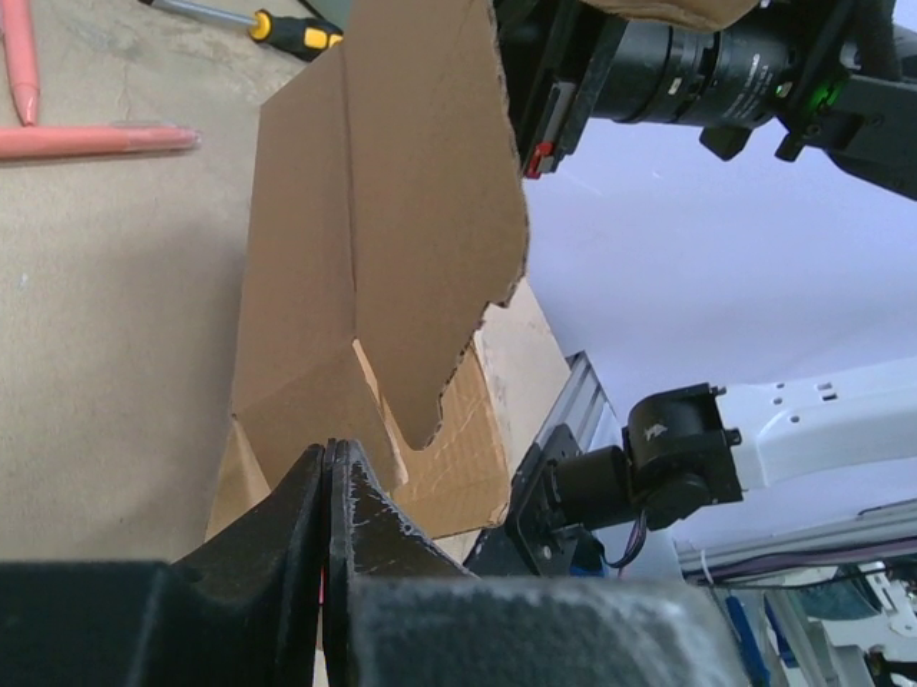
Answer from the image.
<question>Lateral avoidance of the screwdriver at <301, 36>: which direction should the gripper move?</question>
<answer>Right</answer>
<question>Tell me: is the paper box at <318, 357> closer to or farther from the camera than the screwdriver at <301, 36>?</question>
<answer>Closer</answer>
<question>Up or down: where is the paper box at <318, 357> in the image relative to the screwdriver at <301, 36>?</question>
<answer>Down</answer>
